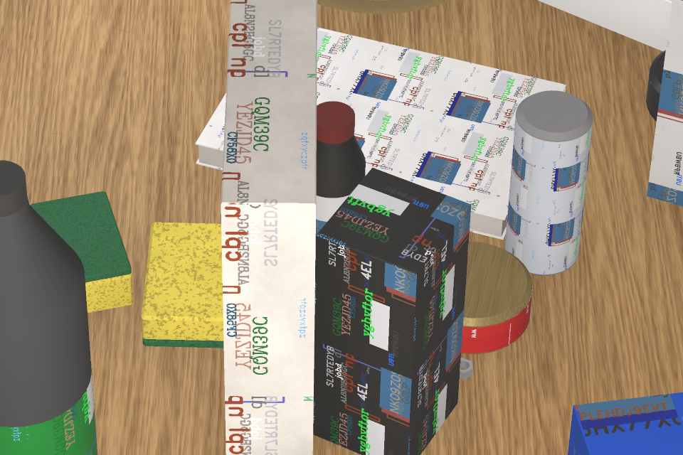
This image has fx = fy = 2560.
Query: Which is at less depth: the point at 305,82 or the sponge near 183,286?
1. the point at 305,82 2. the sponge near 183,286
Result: 1. the point at 305,82
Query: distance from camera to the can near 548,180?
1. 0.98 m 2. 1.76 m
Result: 2. 1.76 m
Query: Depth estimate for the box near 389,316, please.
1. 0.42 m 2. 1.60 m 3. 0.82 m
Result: 2. 1.60 m
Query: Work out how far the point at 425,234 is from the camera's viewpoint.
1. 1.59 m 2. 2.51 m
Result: 1. 1.59 m
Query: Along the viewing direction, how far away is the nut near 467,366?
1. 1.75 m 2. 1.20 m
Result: 1. 1.75 m
